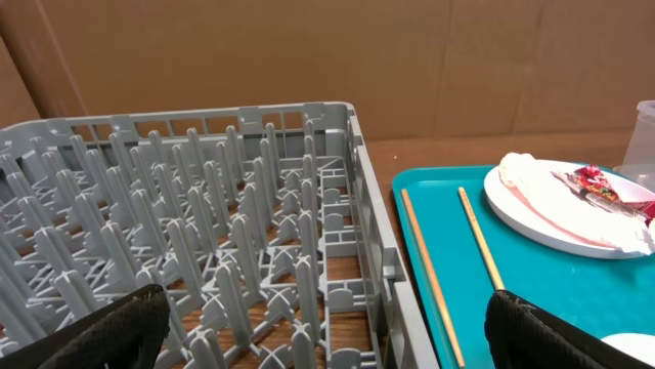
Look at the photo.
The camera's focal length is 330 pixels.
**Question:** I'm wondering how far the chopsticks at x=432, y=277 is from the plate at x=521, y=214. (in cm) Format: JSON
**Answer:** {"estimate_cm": 13.1}

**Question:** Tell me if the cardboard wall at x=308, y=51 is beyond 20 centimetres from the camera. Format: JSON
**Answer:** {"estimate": true}

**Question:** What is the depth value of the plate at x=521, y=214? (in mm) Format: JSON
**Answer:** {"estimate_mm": 360}

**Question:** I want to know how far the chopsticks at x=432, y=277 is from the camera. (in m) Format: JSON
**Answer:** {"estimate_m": 0.319}

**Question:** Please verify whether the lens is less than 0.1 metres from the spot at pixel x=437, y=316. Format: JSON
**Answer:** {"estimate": false}

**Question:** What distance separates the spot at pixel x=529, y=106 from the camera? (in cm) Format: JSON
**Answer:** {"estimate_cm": 58.5}

